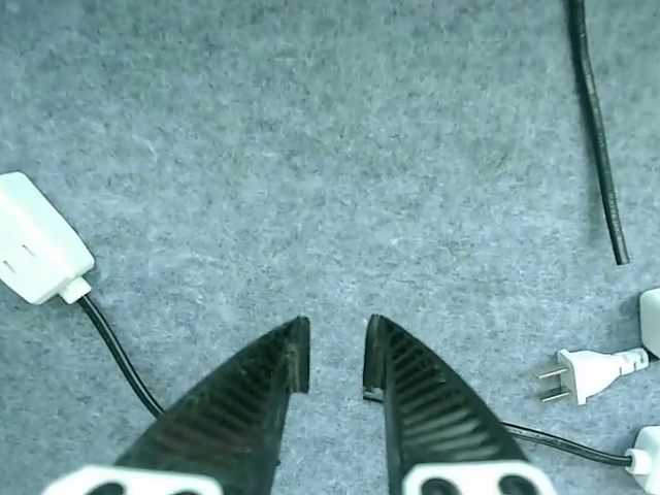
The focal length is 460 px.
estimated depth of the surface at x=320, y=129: 0.194 m
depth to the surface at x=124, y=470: 0.075 m
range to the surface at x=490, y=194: 0.201 m
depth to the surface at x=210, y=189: 0.199 m
